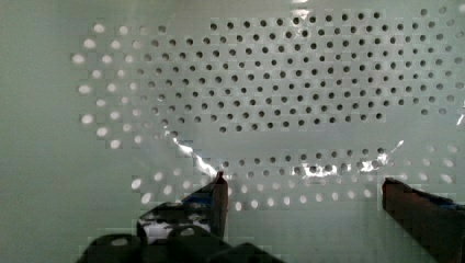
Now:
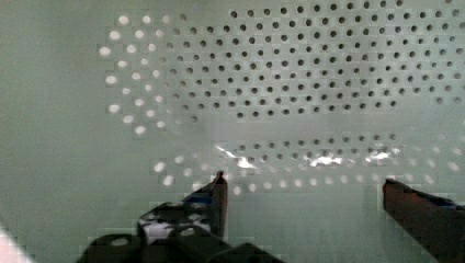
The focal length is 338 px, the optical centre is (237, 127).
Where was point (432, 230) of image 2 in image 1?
on the gripper
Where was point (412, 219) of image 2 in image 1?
on the gripper
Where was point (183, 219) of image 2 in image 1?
on the gripper
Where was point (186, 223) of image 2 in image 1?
on the gripper
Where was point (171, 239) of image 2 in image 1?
on the gripper
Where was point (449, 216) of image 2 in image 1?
on the gripper
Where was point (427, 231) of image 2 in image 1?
on the gripper
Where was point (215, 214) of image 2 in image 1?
on the gripper
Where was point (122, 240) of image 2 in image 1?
on the gripper
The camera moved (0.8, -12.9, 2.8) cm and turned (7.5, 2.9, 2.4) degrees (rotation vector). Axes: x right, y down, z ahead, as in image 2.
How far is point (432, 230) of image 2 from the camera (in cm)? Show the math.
Match in image 1: it moves with the camera, so can't triangulate
Depth by eye ≈ 13.1 cm
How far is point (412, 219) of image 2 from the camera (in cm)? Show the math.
Match in image 1: it moves with the camera, so can't triangulate
Depth by eye ≈ 14.6 cm
